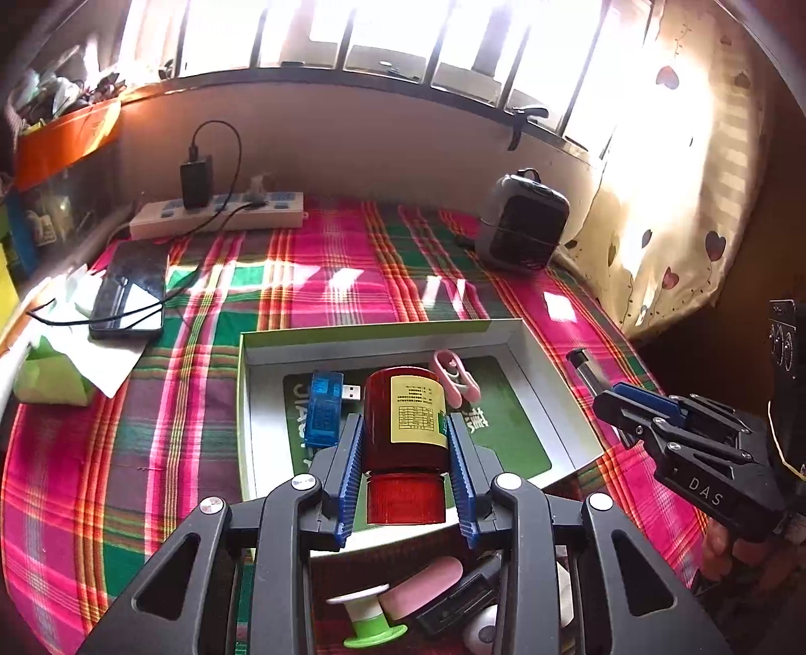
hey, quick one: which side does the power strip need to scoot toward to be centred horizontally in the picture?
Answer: right
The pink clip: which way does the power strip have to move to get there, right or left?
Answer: right
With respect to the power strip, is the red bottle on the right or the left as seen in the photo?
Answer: right
